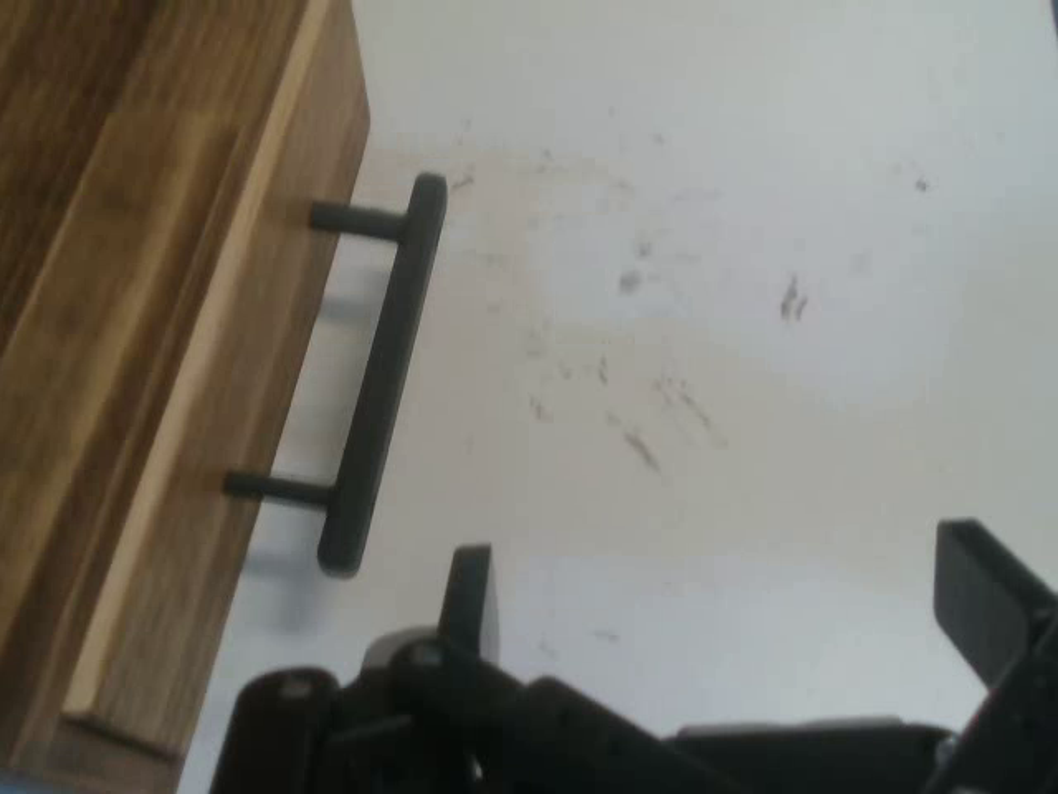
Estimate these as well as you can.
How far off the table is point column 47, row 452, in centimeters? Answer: About 14 centimeters
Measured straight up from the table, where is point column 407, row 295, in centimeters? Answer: About 7 centimeters
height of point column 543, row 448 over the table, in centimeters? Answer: About 0 centimeters
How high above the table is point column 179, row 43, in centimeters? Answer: About 14 centimeters
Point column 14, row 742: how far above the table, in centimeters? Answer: About 14 centimeters
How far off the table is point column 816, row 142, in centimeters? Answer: About 0 centimeters
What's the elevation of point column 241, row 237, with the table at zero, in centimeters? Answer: About 12 centimeters
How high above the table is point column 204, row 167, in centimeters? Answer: About 14 centimeters
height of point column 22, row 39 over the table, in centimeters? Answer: About 14 centimeters
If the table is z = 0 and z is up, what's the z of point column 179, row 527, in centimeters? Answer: About 9 centimeters
